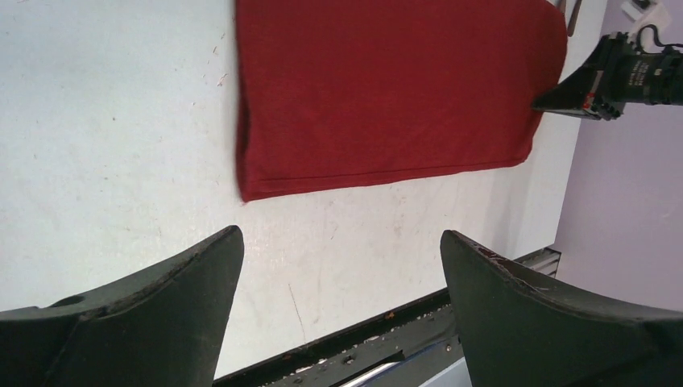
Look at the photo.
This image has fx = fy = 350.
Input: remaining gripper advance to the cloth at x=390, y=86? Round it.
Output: Something like 22 cm.
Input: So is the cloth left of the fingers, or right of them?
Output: Right, judging by the image.
